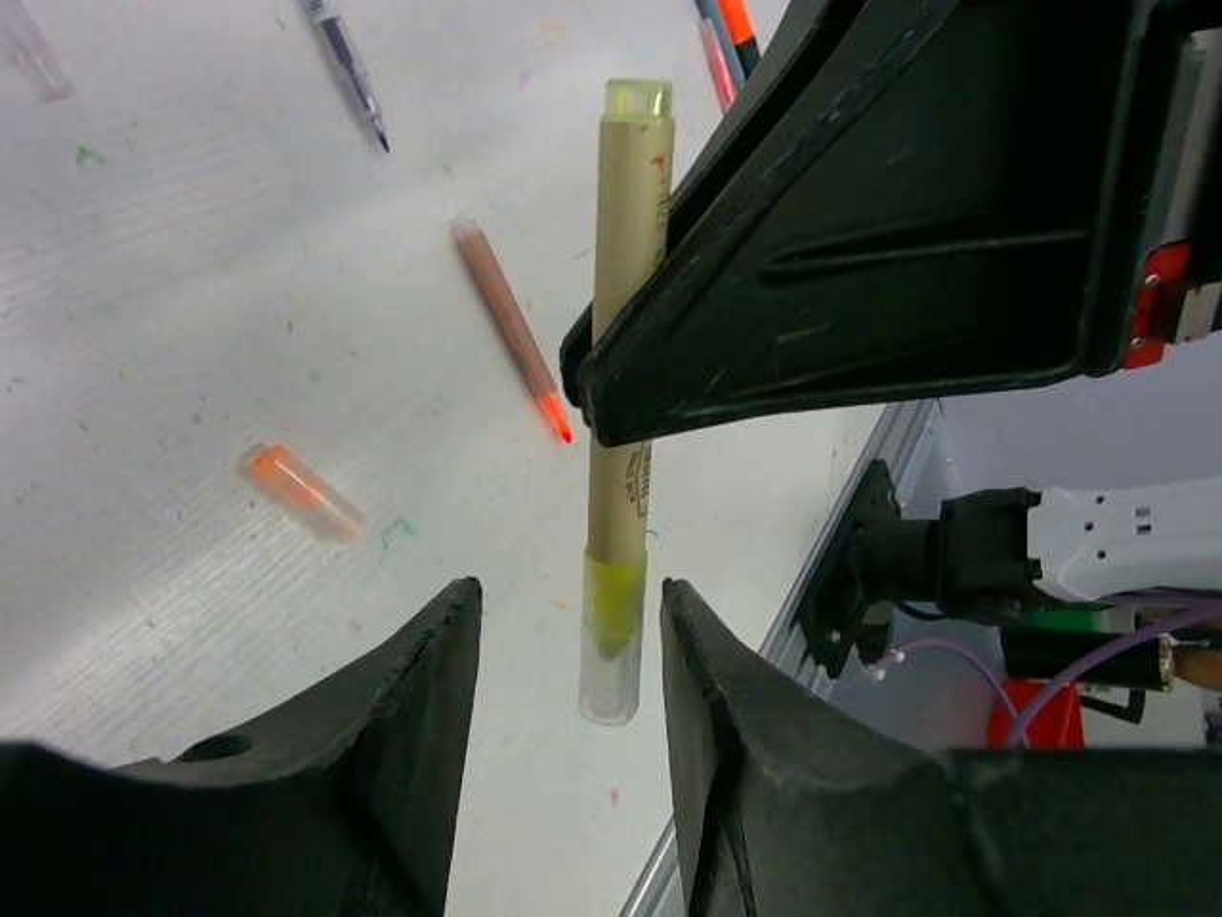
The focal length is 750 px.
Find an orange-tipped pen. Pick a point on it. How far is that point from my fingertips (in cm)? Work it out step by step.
Where the fingertips would meet: at (581, 587), depth: about 14.8 cm
Orange-tipped pen: at (482, 262), depth: about 30.7 cm
Ahead = object depth - fingertip depth = 30.7 - 14.8 = 15.9 cm
Right of the fingertips: about -5.0 cm
Down from the fingertips: about -10.8 cm
Total distance = sqrt(ahead^2 + right^2 + down^2) = sqrt(15.9^2 + (-5.0)^2 + (-10.8)^2) = 19.9 cm
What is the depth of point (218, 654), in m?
0.224
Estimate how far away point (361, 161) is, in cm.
27.3
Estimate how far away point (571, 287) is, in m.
0.360
